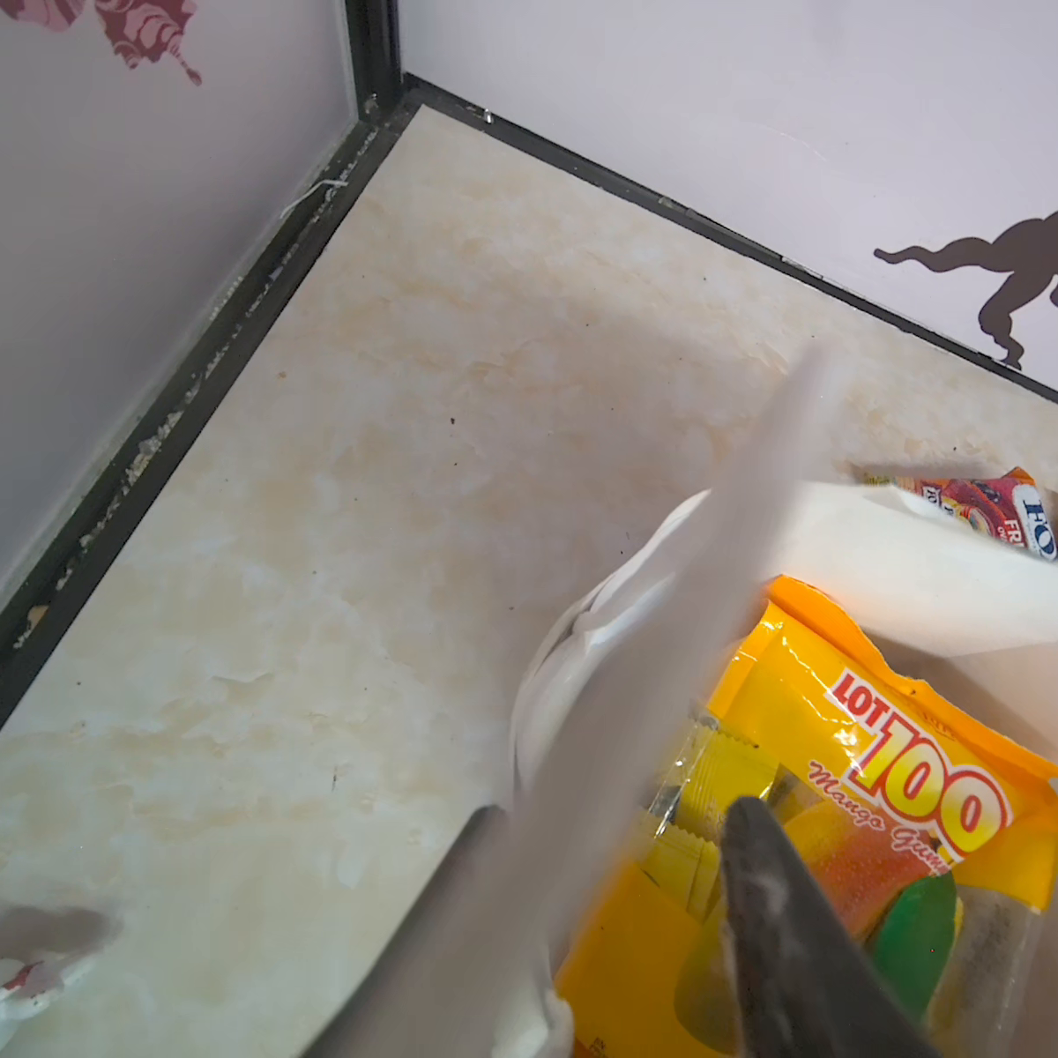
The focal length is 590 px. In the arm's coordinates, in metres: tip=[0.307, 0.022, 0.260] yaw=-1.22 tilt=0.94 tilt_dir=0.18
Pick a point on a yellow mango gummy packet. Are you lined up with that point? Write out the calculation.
Yellow mango gummy packet: at (907, 795)
Spot straight below the gripper: (497, 824)
Offset right in the picture ≈ 0.103 m
Offset up in the picture ≈ 0.008 m
Picture right, in the arm's axes = (cos(yaw), sin(yaw)) = (cos(-1.22), sin(-1.22)) = (0.344, -0.939)
Picture up, in the arm's axes = (-sin(yaw), cos(yaw)) = (0.939, 0.344)
Move = offset right * picture right + offset up * picture up = 0.103 * (0.344, -0.939) + 0.008 * (0.939, 0.344) = (0.043, -0.094) m
Target = tip + move = (0.307, 0.022) + (0.043, -0.094) = (0.350, -0.072) m
Distance to move = sqrt(0.043^2 + (-0.094)^2) = 0.103 m
Lined up (within 0.02 m)? 0.103 >= 0.02, so no
